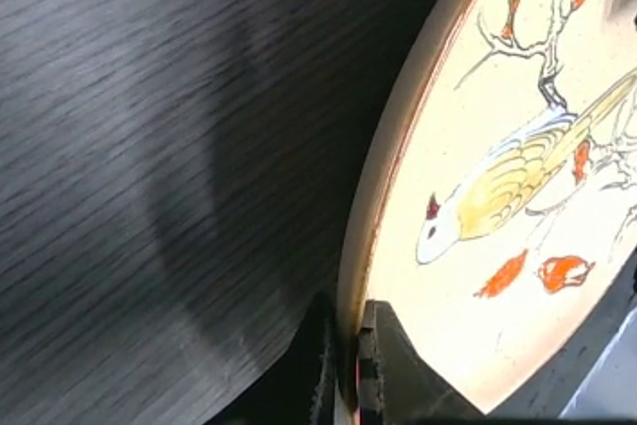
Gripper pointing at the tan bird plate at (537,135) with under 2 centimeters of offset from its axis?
nope
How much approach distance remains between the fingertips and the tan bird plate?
5.4 centimeters
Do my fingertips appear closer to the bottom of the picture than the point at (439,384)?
nope
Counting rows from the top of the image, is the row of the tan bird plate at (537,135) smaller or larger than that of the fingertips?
smaller
